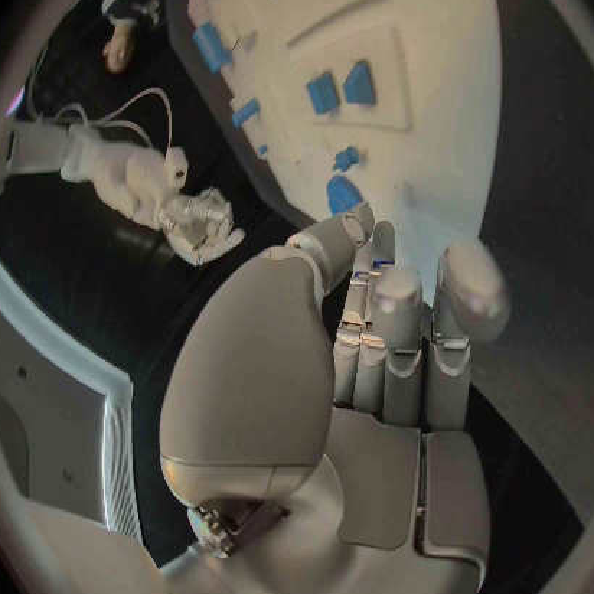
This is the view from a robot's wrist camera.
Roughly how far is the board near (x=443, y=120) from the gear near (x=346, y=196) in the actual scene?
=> 12.5 centimetres.
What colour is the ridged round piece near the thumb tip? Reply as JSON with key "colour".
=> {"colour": "blue"}
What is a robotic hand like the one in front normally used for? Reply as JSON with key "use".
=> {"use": "grasping and manipulating objects"}
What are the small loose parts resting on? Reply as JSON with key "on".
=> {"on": "a white table"}
